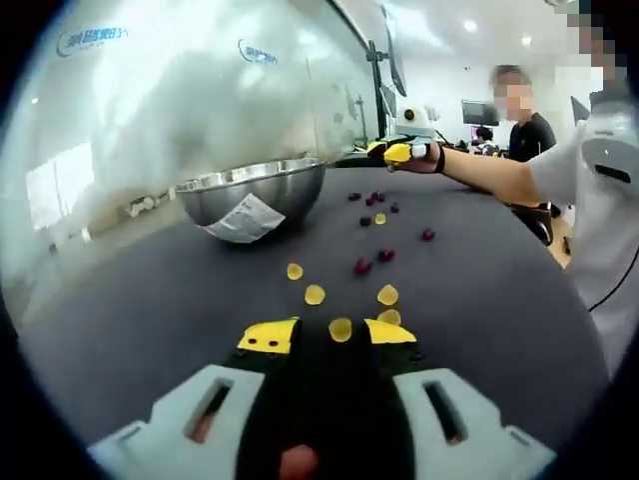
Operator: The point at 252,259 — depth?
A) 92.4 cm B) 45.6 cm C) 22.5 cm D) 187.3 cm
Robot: C)
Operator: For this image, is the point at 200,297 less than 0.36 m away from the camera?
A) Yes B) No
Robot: A)
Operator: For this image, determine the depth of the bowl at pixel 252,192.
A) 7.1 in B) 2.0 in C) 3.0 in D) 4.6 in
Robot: A)
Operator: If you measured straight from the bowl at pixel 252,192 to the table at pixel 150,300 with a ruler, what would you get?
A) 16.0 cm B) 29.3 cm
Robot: A)
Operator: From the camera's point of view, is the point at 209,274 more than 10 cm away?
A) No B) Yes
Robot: B)
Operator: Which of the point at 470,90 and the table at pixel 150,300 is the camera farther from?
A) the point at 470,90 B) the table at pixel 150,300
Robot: A)
